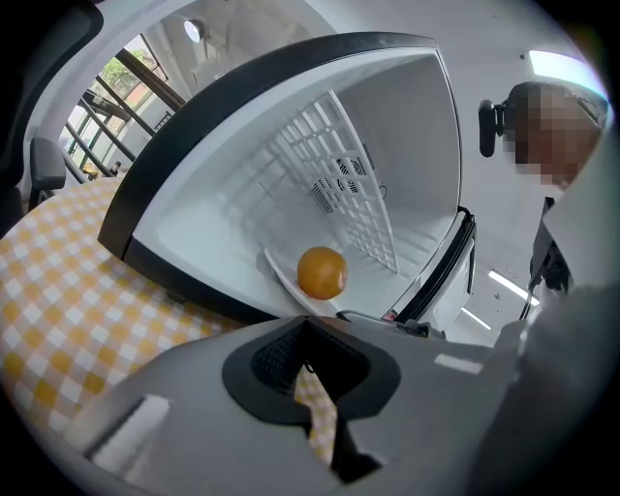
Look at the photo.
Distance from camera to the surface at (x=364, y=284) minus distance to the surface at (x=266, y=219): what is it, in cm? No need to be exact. It's 4 cm farther away.
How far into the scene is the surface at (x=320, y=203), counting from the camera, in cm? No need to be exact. About 34 cm.
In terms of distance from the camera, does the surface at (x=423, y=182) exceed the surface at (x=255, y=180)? Yes
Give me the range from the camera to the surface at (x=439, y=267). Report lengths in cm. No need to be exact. Its depth is about 26 cm.
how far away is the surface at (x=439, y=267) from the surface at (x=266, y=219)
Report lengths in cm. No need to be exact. Roughly 39 cm in a straight line.
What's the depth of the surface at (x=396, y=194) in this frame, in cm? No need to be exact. Roughly 40 cm from the viewpoint.
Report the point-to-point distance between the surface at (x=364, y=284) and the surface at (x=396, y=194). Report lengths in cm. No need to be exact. It comes to 30 cm.
